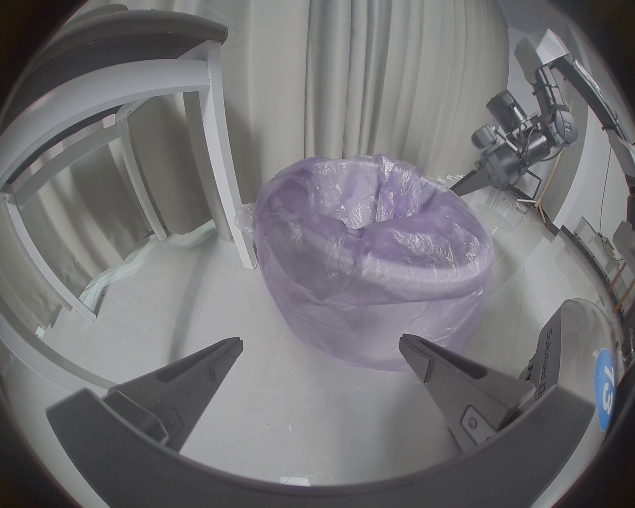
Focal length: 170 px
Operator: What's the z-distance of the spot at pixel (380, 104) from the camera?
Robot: 448 mm
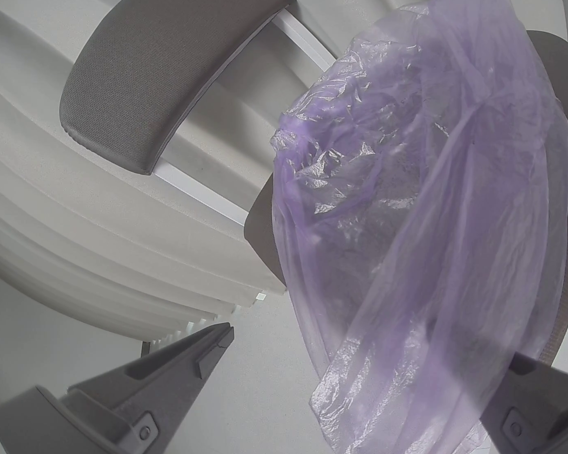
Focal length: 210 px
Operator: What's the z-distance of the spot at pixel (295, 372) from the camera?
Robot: 632 mm
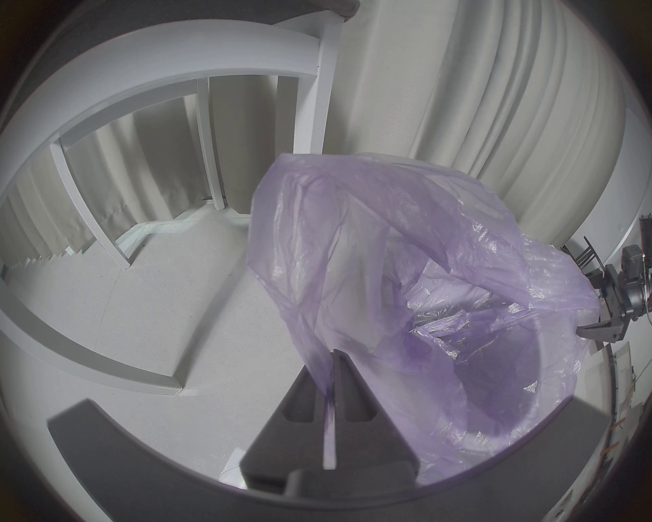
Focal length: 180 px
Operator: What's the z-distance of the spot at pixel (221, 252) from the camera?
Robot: 405 mm
